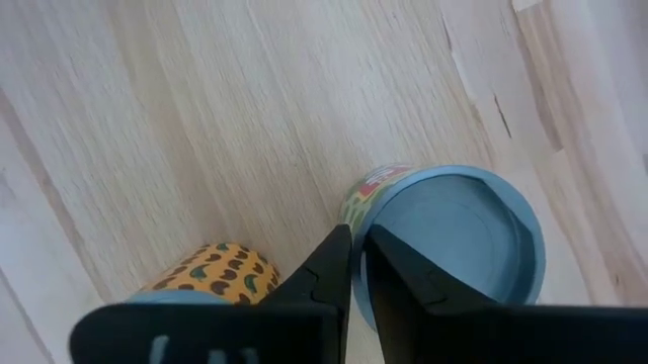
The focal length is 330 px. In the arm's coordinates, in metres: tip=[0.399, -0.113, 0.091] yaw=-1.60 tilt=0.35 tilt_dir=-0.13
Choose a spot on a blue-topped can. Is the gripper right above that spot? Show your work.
Blue-topped can: at (457, 237)
Spot straight below the gripper: (346, 221)
Gap right in the picture ≈ 0.035 m
Gap up in the picture ≈ 0.000 m
Picture right, in the arm's axes = (cos(yaw), sin(yaw)) = (cos(-1.60), sin(-1.60)) = (-0.029, -1.000)
Picture up, in the arm's axes = (-sin(yaw), cos(yaw)) = (1.000, -0.029)
Move = gap right × picture right + gap up × picture up = 0.035 × (-0.029, -1.000) + 0.000 × (1.000, -0.029) = (-0.001, -0.035) m
Goal = tip + move = (0.399, -0.113) + (-0.001, -0.035) = (0.398, -0.148) m
Distance to move = √((-0.001)² + (-0.035)²) = 0.035 m
Lined up (within 0.02 m)? 0.035 ≥ 0.02, so no
